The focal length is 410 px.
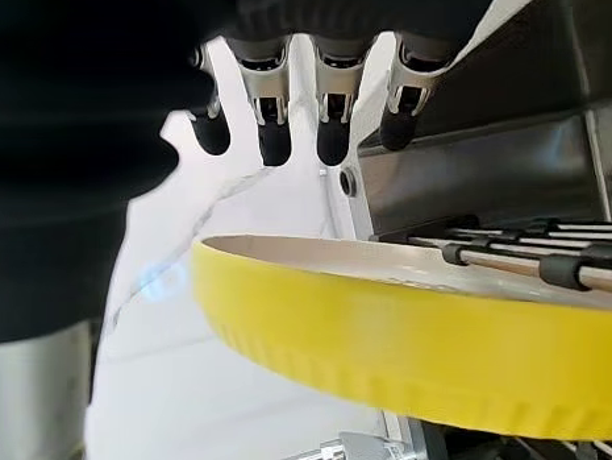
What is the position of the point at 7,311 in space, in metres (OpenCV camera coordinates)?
(-0.035, 0.010, 0.049)

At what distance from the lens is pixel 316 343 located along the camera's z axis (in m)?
0.102

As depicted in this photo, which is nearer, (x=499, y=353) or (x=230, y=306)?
(x=499, y=353)

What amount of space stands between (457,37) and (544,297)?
0.105 m

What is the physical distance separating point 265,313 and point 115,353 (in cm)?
45.5

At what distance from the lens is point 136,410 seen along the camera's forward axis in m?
0.500

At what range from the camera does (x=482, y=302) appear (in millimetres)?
90

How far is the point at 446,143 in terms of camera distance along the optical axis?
0.352 metres

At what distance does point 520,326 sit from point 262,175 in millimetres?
433

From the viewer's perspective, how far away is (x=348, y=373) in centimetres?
9.8

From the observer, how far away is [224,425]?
1.686 ft

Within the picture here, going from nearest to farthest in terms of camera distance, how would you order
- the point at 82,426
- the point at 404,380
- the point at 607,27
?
1. the point at 82,426
2. the point at 404,380
3. the point at 607,27

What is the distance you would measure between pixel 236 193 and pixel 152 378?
24.3 centimetres

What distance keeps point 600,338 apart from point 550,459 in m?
0.294

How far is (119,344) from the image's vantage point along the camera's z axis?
49.2cm

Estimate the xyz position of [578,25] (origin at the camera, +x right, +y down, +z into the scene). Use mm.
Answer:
(118, -89, 179)

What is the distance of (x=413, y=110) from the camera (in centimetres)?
13.4

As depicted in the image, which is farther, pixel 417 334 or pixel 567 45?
pixel 567 45

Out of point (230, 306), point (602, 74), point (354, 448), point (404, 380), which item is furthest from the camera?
point (354, 448)

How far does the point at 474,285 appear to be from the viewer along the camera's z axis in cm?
18.7

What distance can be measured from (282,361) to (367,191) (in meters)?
0.260

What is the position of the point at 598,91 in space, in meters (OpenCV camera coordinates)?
(0.210, -0.100, 0.299)
